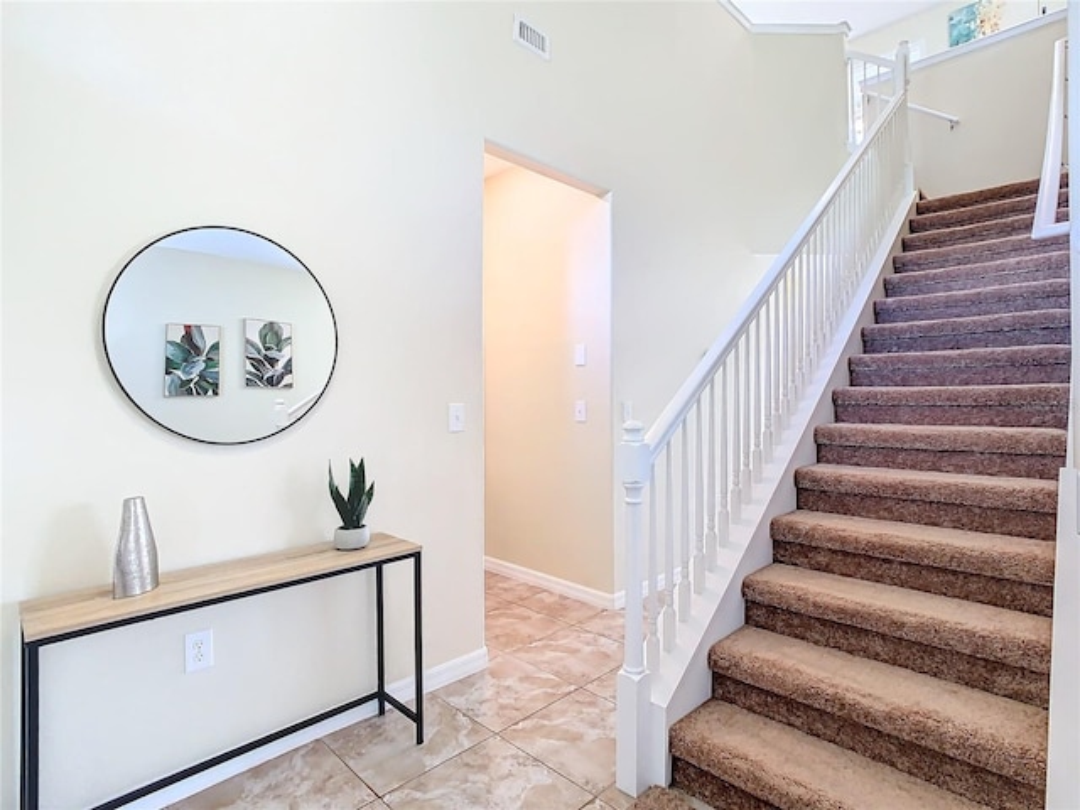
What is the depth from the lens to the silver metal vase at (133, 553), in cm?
155.1
